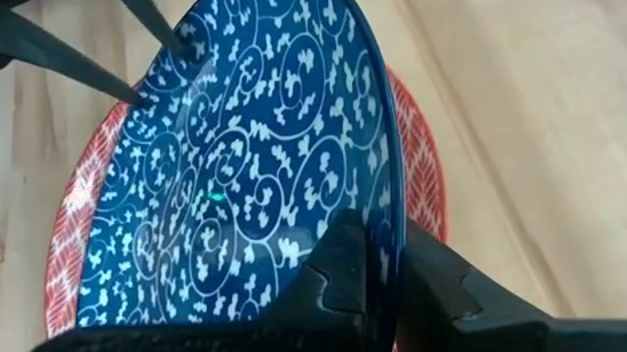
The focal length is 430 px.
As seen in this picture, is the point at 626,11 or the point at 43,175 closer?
the point at 626,11

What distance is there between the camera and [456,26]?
9.01 inches

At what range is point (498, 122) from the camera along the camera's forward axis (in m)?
0.204

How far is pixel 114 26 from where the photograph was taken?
31.0 centimetres

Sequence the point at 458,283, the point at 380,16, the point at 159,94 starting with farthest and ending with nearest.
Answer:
the point at 380,16, the point at 159,94, the point at 458,283

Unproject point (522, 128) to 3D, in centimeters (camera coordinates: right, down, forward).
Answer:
(10.0, -2.3, 19.9)

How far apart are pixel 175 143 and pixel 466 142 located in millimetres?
138

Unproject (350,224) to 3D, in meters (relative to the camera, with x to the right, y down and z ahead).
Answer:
(0.008, 0.011, 0.097)

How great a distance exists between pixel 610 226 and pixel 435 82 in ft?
0.345

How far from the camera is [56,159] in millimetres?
283

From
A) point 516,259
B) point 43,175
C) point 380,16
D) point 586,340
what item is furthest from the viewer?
point 43,175

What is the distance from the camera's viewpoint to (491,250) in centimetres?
18.7

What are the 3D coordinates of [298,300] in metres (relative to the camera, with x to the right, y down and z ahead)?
(-0.002, 0.018, 0.065)

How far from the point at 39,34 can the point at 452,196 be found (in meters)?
0.187

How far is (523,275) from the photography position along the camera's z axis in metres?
0.179

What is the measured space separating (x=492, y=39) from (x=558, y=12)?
3.6 centimetres

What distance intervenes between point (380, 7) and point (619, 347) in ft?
0.800

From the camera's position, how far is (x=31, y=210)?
0.275 m

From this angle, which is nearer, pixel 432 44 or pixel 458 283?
pixel 458 283

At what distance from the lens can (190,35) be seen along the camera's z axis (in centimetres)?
20.0

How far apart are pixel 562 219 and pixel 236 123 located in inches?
5.69

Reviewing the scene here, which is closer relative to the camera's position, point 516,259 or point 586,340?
point 586,340

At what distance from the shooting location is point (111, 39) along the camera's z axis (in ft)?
1.006
